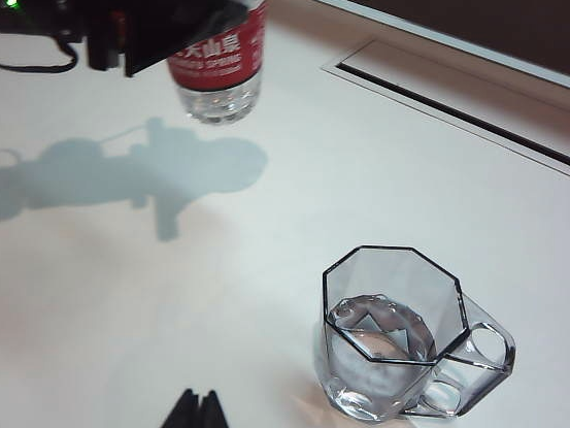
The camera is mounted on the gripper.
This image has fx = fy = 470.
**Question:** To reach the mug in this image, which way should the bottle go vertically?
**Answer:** Down

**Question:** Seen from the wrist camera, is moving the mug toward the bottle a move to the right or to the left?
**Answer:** Left

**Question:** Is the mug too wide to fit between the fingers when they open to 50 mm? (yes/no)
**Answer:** Yes

